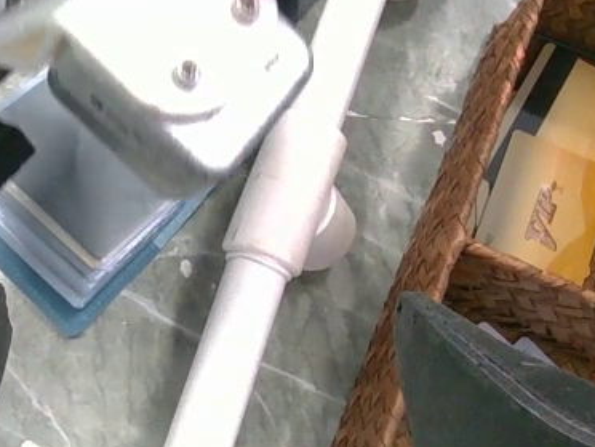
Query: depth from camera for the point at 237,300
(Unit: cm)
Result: Approximately 26.7 centimetres.
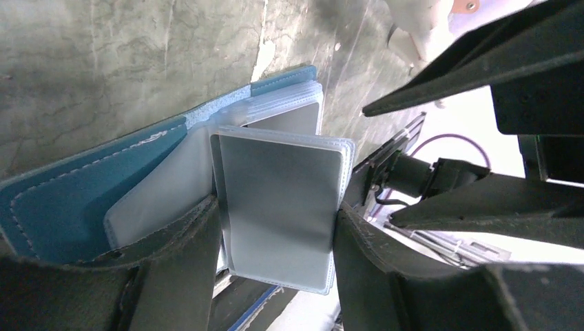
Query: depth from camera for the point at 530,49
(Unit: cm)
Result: Approximately 10.5 centimetres.
